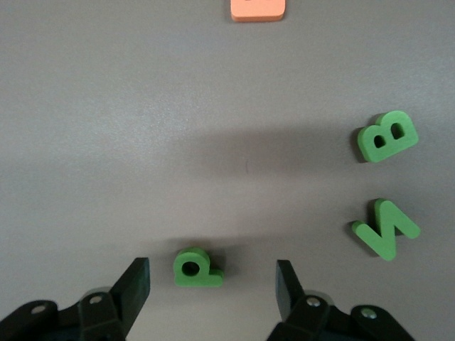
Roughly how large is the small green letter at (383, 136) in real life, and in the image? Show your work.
Real size ~ 3.3 cm
Opposite edges: (360, 148), (412, 122)
Size in the image = sqrt((412 - 360)**2 + (148 - 122)**2) = 58 px
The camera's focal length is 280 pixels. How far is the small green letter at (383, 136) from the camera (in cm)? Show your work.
Depth = focal length * real size / size in the image = 280 * 3.3 / 58 = 15.9 cm
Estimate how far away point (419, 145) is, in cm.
17.4
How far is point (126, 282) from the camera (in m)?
0.126
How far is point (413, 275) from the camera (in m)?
0.185
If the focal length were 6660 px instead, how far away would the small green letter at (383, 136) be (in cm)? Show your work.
Depth = focal length * real size / size in the image = 6660 * 3.3 / 58 = 378.9 cm
